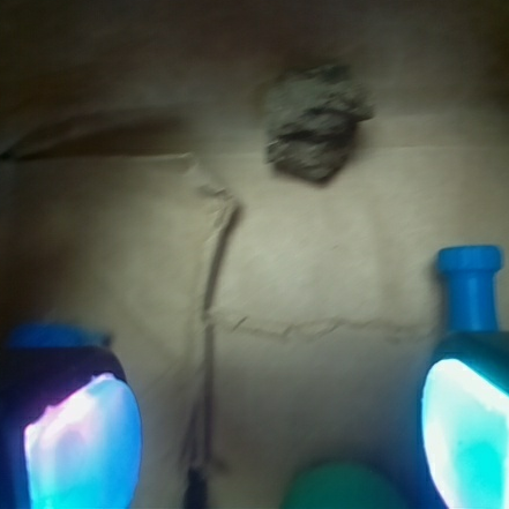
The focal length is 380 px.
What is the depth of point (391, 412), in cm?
11.9
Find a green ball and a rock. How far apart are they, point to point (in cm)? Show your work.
Green ball: pixel (342, 489), depth ≈ 9.6 cm
Rock: pixel (312, 122), depth ≈ 11.0 cm
Gap in the image plane ≈ 9.9 cm
Depth gap = 11.0 - 9.6 = 1.4 cm
Straight-line distance = sqrt(gap in the image plane^2 + depth gap^2) = sqrt(9.9^2 + 1.4^2) = 10.0 cm
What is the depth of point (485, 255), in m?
0.102
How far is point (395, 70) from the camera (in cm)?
12.4
